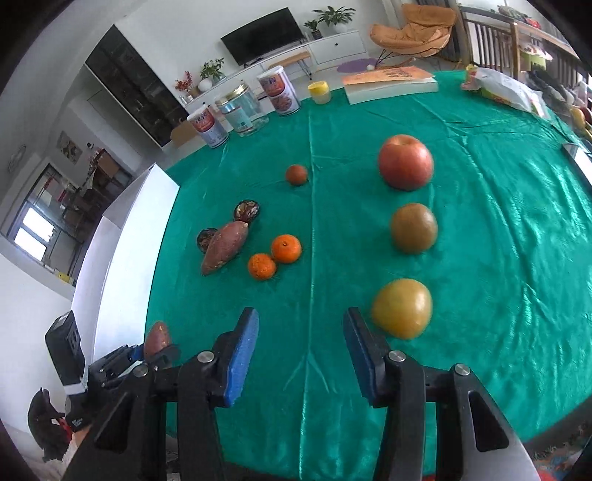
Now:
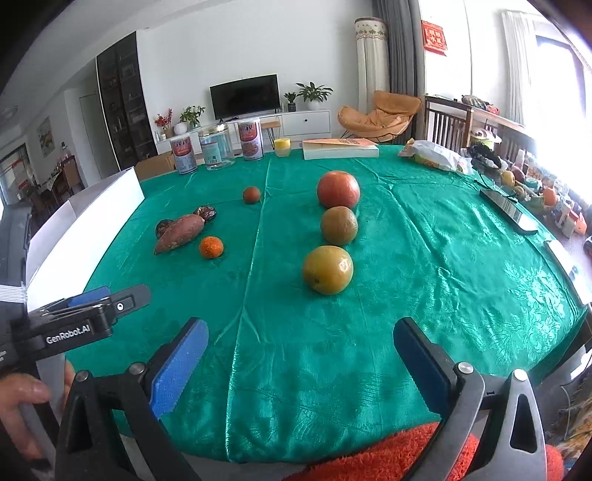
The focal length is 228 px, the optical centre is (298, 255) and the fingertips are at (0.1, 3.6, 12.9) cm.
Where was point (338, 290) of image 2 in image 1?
[414, 335]
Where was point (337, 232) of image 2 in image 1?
[413, 244]
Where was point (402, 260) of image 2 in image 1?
[486, 273]
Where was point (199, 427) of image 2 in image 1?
[278, 461]
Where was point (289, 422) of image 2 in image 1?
[353, 464]
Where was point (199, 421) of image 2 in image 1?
[277, 456]
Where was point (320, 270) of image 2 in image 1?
[395, 318]
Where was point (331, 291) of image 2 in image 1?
[407, 337]
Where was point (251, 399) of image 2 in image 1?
[320, 443]
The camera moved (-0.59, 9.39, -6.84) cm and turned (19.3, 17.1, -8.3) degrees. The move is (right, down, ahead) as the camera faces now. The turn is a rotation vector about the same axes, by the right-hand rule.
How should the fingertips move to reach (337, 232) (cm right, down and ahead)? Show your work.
In image 1: (413, 244)
Lens distortion: small
With the camera's turn undone = (413, 244) rotated by (-19.3, -17.1, 8.3) degrees = (335, 332)
Disparity in y = 332 - 232 = 100 px
Pixels from centre = 332 - 255 = 77 px
Depth = (focal length · move down - pixels from centre · move ahead) / disparity = (228 · 9.39 - 77 · (-6.84)) / 100 = (2140.92 - (-526.68)) / 100 = 2667.6 / 100 = 26.7 cm
Right of the camera = (x - centre x) · depth / focal length = (337 - 298) · 26.7 / 228 = 4.6 cm
Down from the camera = (y - centre y) · depth / focal length = (232 - 255) · 26.7 / 228 = -2.7 cm
Offset = (right, down, depth) - fingertips = (4.6, -2.7, 26.7) - (0.1, 3.6, 12.9) = (4.5, -6.3, 13.8) cm
Between the fingers? no
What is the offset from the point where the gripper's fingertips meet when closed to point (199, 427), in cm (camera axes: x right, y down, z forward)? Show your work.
In image 1: (278, 461)
Lens distortion: too large to triangulate
Estimated depth ≈ 13.1 cm
Right of the camera ≈ -8.0 cm
Down from the camera ≈ 13.9 cm
Offset = (right, down, depth) - fingertips = (-8.0, 13.9, 13.1) - (0.1, 3.6, 12.9) = (-8.1, 10.3, 0.2) cm
Between the fingers? no
